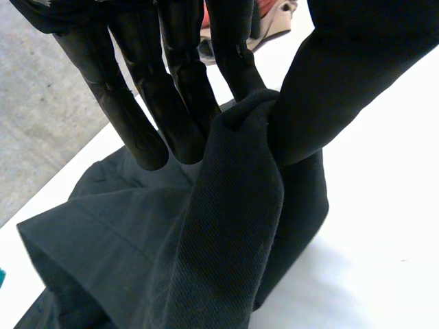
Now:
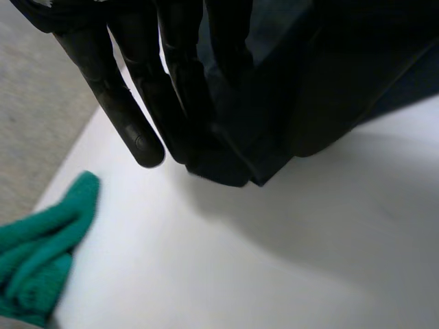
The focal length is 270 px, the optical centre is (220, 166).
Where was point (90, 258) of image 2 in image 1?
out of view
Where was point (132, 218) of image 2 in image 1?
[15, 307]
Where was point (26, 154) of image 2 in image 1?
out of view
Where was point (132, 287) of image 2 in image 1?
out of view
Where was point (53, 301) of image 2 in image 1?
out of view
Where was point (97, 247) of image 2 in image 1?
out of view
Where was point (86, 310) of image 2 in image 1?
out of view
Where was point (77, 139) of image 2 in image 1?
[1, 228]
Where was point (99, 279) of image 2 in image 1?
out of view
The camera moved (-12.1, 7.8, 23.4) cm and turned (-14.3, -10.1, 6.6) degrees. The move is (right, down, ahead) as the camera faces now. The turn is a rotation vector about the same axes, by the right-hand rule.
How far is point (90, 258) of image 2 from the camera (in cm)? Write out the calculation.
In image 1: out of view, so can't triangulate
Depth ≈ 23.6 cm
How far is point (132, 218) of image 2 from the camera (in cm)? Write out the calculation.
In image 1: (15, 307)
Lens distortion: small
Corrected for the turn = (15, 307) rotated by (14.3, 10.1, -6.6) degrees = (106, 236)
Shift in x = 106 - 132 = -26 px
Pixels from centre = 106 - 220 = -114 px
Depth = (focal length · move right - pixels from centre · move ahead) / shift = (270 · (-12.1) - (-114) · 23.4) / (-26) = (-3267 - (-2667.6)) / (-26) = -599.4 / (-26) = 23.1 cm
